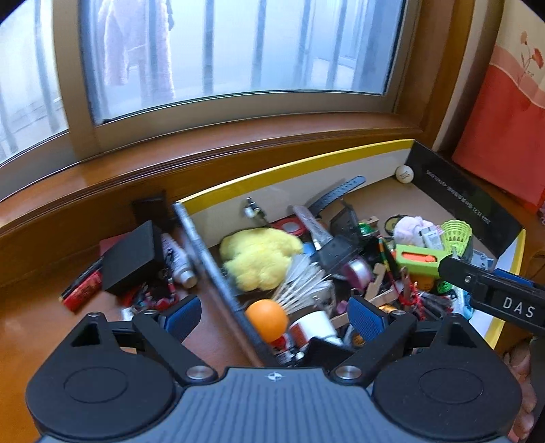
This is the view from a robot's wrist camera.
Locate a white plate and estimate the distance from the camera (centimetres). No white plate in view, so I can't say.
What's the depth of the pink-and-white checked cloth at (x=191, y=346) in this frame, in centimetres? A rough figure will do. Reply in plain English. I don't see the pink-and-white checked cloth anywhere in the frame.
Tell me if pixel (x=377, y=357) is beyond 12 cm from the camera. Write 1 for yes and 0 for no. 0
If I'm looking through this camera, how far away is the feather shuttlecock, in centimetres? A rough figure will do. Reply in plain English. Around 26 cm.
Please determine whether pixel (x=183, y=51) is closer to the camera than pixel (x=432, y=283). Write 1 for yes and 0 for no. 0
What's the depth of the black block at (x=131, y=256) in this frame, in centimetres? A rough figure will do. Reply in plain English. About 26 cm.
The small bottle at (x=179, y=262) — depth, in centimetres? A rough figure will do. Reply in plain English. The camera is 30 cm from the small bottle at (x=179, y=262).
